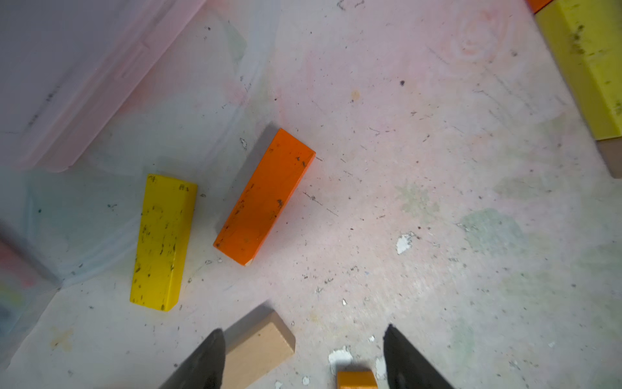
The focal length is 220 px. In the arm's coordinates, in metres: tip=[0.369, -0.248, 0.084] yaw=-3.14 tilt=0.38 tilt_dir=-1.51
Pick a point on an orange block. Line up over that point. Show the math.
Orange block: pixel (288, 157)
Where the gripper would land: (306, 270)
Gap right in the picture ≈ -0.012 m
Gap up in the picture ≈ 0.076 m
Picture right, in the arm's axes = (cos(yaw), sin(yaw)) = (cos(-3.14), sin(-3.14)) = (-1.000, -0.002)
Picture up, in the arm's axes = (-sin(yaw), cos(yaw)) = (0.002, -1.000)
Move = gap right · picture right + gap up · picture up = -0.012 · (-1.000, -0.002) + 0.076 · (0.002, -1.000) = (0.012, -0.076) m
Target = tip + move = (0.369, -0.248) + (0.012, -0.076) = (0.381, -0.324) m
Distance to move = √(0.012² + (-0.076)²) = 0.077 m
Lined up to begin with (within 0.02 m)? 0.077 ≥ 0.02, so no
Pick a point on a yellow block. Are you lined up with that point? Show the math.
Yellow block: pixel (169, 193)
Where the gripper would land: (306, 270)
Gap right in the picture ≈ -0.093 m
Gap up in the picture ≈ 0.054 m
Picture right, in the arm's axes = (cos(yaw), sin(yaw)) = (cos(-3.14), sin(-3.14)) = (-1.000, -0.002)
Picture up, in the arm's axes = (-sin(yaw), cos(yaw)) = (0.002, -1.000)
Move = gap right · picture right + gap up · picture up = -0.093 · (-1.000, -0.002) + 0.054 · (0.002, -1.000) = (0.093, -0.054) m
Target = tip + move = (0.369, -0.248) + (0.093, -0.054) = (0.462, -0.302) m
Distance to move = √(0.093² + (-0.054)²) = 0.108 m
Lined up (within 0.02 m)? 0.108 ≥ 0.02, so no
